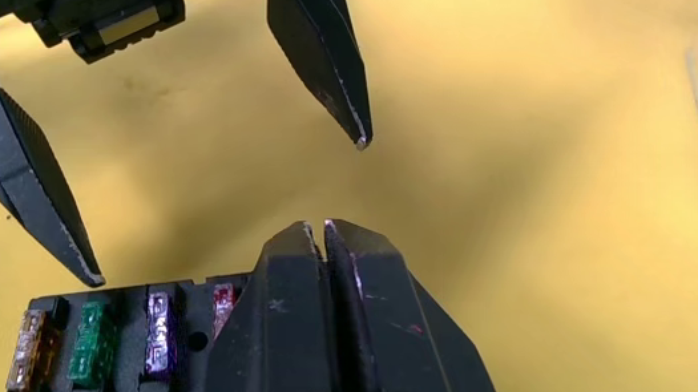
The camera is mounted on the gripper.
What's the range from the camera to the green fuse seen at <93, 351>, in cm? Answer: 11.9 centimeters
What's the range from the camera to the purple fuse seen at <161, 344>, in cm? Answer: 11.8 centimeters
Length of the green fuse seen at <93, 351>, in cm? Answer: 1.9 centimeters
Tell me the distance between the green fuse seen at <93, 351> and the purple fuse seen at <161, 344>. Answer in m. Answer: 0.016 meters
